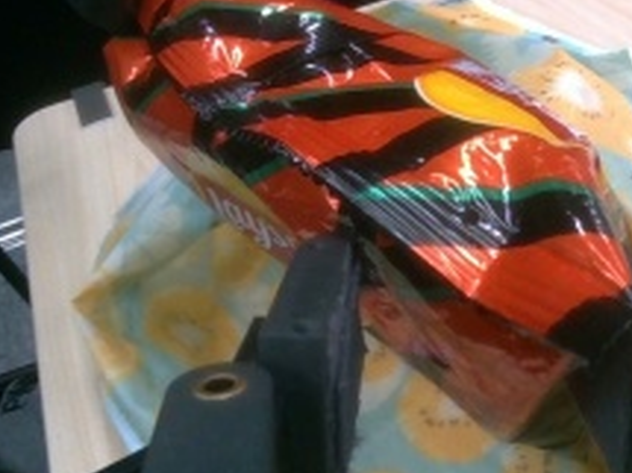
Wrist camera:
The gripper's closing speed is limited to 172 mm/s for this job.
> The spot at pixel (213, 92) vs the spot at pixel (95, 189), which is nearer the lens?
The spot at pixel (213, 92)
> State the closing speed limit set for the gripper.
The gripper's closing speed is limited to 172 mm/s.
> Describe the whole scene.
A shiny red-orange package with black and green stripes lies on a light-coloured tabletop. Beneath it is a pale blue-green material printed with orange and yellow fruit slices. Dark gripper parts reach in from the bottom of the view.
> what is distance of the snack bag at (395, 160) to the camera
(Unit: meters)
About 0.108 m
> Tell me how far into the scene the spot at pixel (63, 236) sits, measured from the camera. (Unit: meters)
About 0.368 m
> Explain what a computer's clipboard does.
A clipboard temporarily stores copied or cut data so that it can be pasted elsewhere.
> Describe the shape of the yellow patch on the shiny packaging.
The yellow patch is a long, rounded shape that looks like part of an oval.
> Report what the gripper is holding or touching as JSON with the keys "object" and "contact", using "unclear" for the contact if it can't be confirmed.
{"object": "shiny striped package", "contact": "unclear"}
